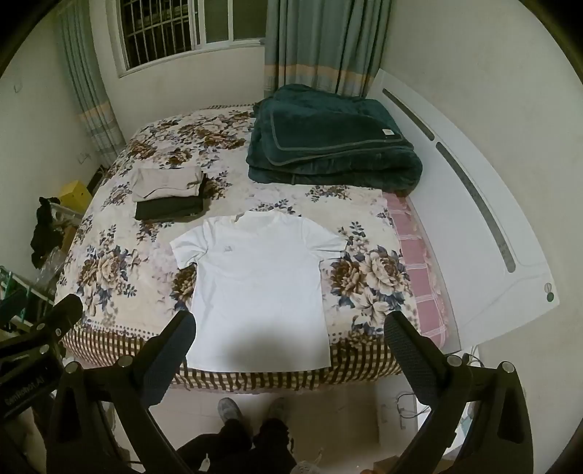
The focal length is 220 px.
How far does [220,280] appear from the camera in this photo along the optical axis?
0.741m

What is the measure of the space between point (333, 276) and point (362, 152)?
1.785 feet

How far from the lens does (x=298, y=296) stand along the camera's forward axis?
730mm

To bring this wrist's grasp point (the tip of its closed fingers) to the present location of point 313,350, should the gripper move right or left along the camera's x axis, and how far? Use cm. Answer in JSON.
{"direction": "right", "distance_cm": 7.2}

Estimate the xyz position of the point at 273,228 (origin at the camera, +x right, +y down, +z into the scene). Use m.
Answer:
(-0.066, -0.070, 0.881)

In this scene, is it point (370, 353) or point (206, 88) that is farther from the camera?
point (206, 88)

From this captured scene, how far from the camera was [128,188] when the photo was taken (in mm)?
967

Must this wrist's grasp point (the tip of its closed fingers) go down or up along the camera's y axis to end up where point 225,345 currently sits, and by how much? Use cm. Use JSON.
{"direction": "down", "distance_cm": 27.0}

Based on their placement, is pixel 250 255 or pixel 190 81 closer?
pixel 250 255

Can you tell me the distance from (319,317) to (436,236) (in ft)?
2.193

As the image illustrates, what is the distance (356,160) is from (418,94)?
654 mm

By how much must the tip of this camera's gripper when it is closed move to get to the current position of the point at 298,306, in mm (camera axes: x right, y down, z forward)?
(25, 160, 581)

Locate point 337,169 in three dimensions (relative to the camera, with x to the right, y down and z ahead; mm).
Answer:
(209, -335, 928)

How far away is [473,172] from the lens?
2.104 feet

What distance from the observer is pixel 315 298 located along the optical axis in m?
0.728

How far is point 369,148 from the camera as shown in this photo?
865 millimetres

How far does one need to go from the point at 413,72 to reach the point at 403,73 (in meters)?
0.108

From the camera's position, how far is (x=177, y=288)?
718 mm

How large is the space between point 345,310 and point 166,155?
1260 millimetres

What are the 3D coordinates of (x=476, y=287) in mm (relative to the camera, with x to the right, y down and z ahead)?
(720, 159, 632)

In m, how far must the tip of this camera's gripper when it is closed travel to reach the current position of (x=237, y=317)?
0.604

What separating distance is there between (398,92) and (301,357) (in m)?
1.548

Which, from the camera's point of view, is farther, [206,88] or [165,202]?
[206,88]

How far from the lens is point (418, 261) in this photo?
852 millimetres

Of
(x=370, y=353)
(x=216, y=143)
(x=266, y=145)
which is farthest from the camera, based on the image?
(x=216, y=143)

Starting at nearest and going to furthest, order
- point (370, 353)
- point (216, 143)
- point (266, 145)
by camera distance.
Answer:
1. point (370, 353)
2. point (266, 145)
3. point (216, 143)

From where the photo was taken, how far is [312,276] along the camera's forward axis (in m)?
0.772
